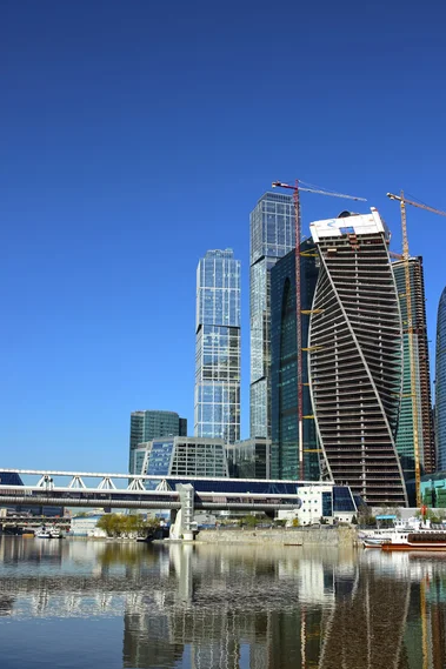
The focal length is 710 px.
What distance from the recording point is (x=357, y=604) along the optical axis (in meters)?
69.3

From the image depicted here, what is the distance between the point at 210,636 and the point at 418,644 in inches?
591

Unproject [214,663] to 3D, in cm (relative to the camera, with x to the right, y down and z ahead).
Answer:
(-52, 2081, 4518)

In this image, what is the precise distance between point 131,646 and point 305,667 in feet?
43.5

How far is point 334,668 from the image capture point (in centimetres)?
4328

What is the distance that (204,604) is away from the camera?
70.7m

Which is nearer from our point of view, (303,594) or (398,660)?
(398,660)

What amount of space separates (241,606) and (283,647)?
21096mm

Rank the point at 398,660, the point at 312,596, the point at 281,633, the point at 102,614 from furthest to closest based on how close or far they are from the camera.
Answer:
the point at 312,596 > the point at 102,614 > the point at 281,633 > the point at 398,660

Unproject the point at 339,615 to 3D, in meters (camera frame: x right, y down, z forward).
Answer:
(10.23, 24.71, 62.78)

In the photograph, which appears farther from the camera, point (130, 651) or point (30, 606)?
point (30, 606)

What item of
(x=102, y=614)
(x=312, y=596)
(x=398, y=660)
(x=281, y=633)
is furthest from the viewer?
(x=312, y=596)

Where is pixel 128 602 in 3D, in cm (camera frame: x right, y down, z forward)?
(-961, 2740, 7303)

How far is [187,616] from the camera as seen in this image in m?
62.9

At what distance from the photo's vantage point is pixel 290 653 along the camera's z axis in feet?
156

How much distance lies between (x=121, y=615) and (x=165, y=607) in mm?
5903

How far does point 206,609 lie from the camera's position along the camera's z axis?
6744cm

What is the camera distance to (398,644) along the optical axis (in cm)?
4969

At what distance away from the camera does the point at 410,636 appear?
52.7 m

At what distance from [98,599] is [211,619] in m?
19.6

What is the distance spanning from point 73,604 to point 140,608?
7.78 metres

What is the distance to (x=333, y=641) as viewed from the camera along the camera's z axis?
50.8 metres
